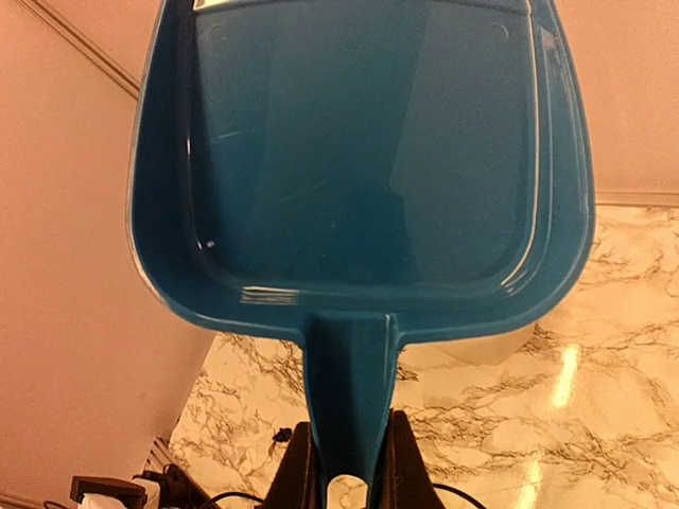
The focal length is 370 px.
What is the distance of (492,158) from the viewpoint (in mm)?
88

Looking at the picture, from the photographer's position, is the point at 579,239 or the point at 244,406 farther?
the point at 244,406

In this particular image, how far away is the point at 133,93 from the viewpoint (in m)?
0.734

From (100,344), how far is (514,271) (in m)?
0.883

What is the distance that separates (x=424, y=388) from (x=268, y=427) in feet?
1.026

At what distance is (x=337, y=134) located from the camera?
92 mm

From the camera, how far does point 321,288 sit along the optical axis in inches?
3.71

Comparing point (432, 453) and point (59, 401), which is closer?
point (432, 453)

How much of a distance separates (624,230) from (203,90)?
576mm

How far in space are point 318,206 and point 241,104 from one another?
0.036m

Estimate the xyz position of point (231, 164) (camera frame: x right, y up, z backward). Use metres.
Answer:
(-0.027, 0.024, -0.096)

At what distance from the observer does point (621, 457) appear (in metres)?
0.292

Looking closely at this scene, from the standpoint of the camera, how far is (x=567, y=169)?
81mm

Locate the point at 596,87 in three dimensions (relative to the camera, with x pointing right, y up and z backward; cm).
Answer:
(33.2, 20.6, -34.1)

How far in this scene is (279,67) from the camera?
3.64 inches

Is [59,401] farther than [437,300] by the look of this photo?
Yes

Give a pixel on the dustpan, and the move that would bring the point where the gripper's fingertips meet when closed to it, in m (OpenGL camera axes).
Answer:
[361,159], offset (0.007, 0.076, 0.002)

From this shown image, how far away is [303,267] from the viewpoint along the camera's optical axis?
0.312 ft
